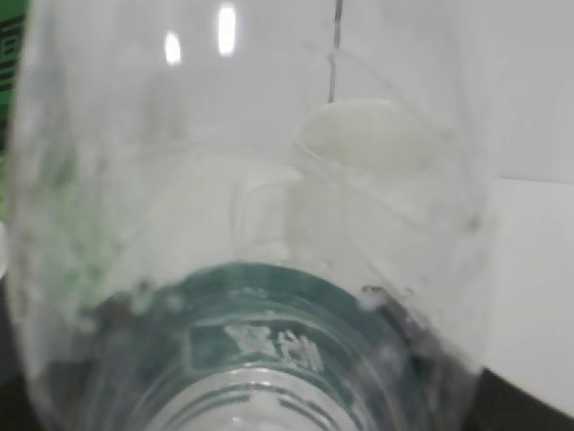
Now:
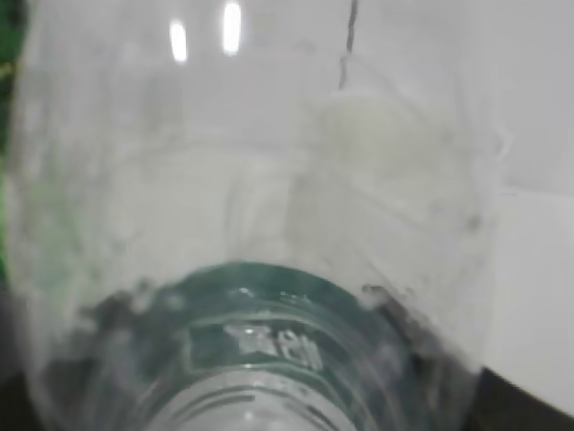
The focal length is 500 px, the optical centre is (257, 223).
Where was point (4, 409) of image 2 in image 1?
on the gripper
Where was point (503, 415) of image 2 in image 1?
on the gripper
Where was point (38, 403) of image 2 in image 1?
on the gripper
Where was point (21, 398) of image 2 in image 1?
on the gripper
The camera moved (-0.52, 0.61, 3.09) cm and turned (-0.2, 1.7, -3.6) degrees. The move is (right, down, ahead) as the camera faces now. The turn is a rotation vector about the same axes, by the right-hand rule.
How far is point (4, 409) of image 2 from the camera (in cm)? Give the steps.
In image 1: it moves with the camera, so can't triangulate
Depth by eye ≈ 7.2 cm
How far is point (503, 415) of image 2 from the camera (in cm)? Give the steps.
In image 1: it moves with the camera, so can't triangulate
Depth by eye ≈ 7.0 cm
